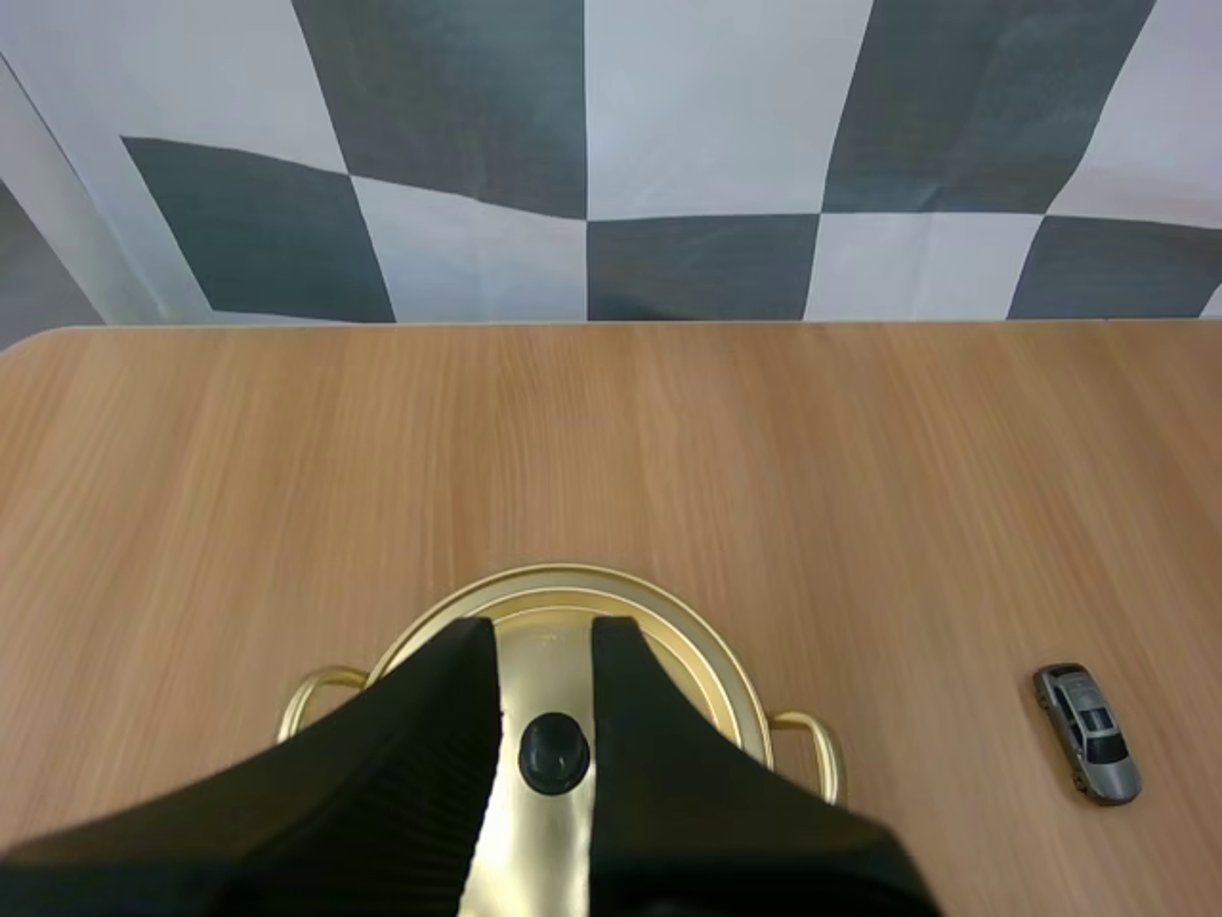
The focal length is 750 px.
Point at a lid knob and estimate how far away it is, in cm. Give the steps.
Position in the image: (552, 751)
Opposite edges: (553, 713), (553, 795)
Apparent size = 795 - 713 = 82 px
Actual size: about 3.1 cm
Distance from the camera = focal length * actual size / apparent size = 750 * 3.1 / 82 = 28.4 cm
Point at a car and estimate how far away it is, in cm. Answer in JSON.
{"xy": [1089, 732], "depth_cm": 36.1}
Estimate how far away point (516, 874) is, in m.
0.28
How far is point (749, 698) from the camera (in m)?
0.31
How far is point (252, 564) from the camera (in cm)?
41.2
